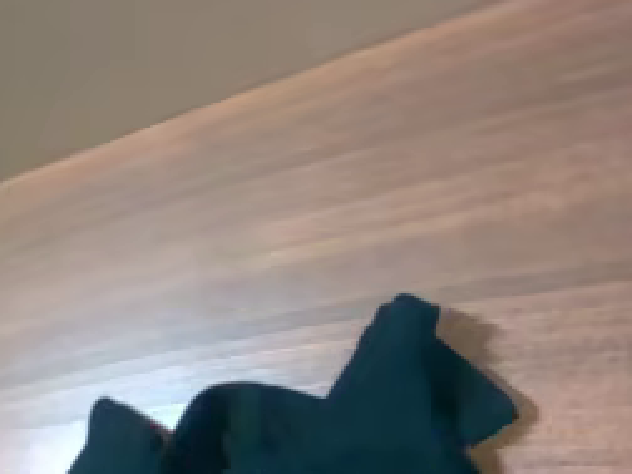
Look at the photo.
1. Is the surface at (442, 96) or the surface at (620, 470) the nearer one?
[A] the surface at (620, 470) [B] the surface at (442, 96)
[A] the surface at (620, 470)
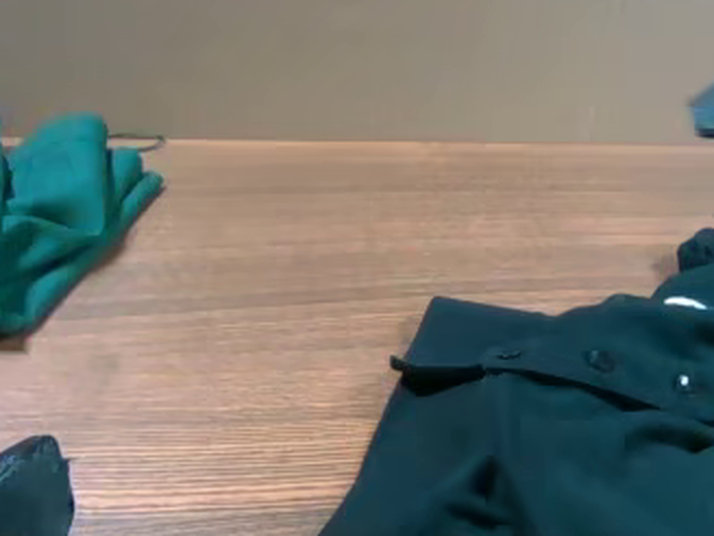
2. Is the surface at (458, 7) or the surface at (210, 419) the nearer one?
[A] the surface at (210, 419) [B] the surface at (458, 7)
[A] the surface at (210, 419)
